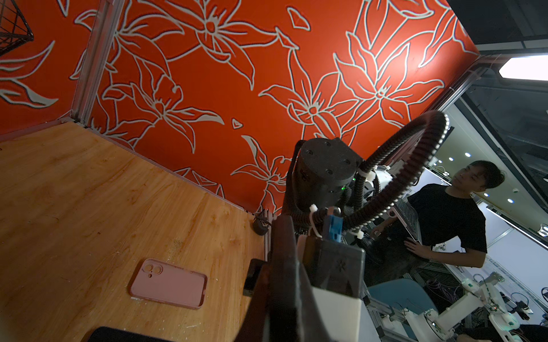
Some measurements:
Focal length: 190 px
For the person versus the dusty-pink phone case, closer to the camera is the dusty-pink phone case.
Measured end to end, the dusty-pink phone case is approximately 0.154 meters.
